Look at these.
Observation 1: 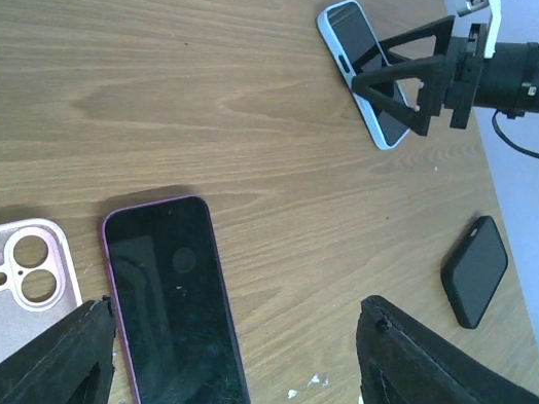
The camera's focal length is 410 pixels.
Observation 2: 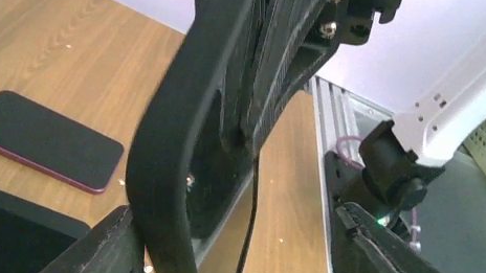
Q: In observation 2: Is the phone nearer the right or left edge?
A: left
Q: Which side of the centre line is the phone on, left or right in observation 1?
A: left
